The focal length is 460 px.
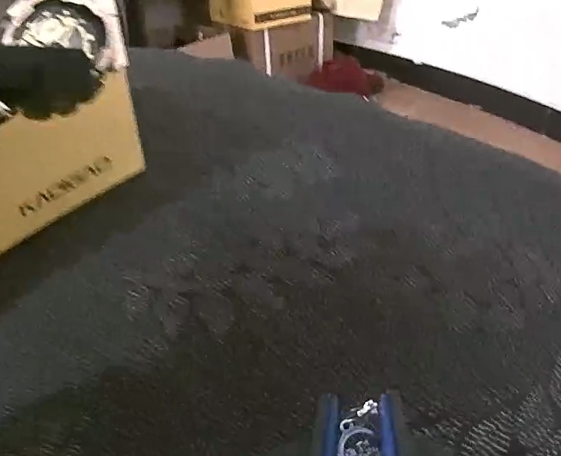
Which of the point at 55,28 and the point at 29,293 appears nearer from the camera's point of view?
the point at 55,28

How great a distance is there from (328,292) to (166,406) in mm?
96

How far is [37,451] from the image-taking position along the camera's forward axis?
167 millimetres

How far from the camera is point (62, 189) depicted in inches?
11.77

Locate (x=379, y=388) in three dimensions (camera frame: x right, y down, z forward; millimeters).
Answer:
(41, 66, 180)

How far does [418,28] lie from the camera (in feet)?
4.900

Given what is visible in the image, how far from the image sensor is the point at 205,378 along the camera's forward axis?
0.193 metres

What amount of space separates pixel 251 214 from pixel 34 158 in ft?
0.500

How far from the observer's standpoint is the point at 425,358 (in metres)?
0.190

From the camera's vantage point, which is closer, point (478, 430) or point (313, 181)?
point (478, 430)

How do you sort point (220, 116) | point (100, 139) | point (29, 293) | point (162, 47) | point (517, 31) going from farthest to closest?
point (162, 47) → point (517, 31) → point (220, 116) → point (100, 139) → point (29, 293)

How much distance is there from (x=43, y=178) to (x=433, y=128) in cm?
30.3

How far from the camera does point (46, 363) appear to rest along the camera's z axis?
0.205m

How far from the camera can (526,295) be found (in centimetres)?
21.3

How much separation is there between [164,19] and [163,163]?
132.0cm

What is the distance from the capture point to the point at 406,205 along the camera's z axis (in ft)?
0.917

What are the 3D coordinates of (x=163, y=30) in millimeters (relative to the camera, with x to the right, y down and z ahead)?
(-418, -680, 1446)

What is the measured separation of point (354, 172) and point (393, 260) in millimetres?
91

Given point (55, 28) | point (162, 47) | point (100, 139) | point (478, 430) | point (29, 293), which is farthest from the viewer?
point (162, 47)

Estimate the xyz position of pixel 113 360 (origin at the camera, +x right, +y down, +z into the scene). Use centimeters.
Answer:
(-8.1, 6.0, 20.4)

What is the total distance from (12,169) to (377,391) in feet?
0.846

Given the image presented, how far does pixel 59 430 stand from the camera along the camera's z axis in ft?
0.573

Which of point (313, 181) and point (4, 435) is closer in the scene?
point (4, 435)
